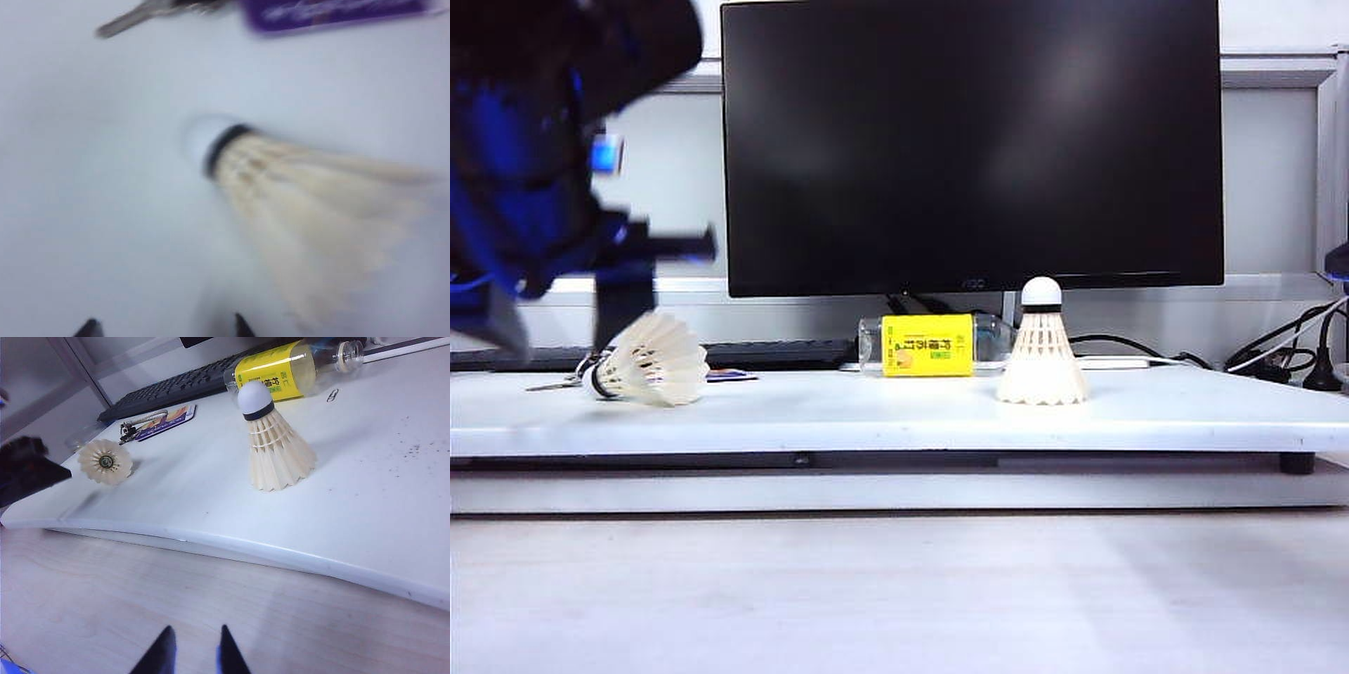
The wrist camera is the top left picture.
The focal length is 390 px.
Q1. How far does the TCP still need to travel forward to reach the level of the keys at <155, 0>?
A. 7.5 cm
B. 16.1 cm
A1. B.

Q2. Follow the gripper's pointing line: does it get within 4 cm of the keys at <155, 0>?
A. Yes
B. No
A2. B.

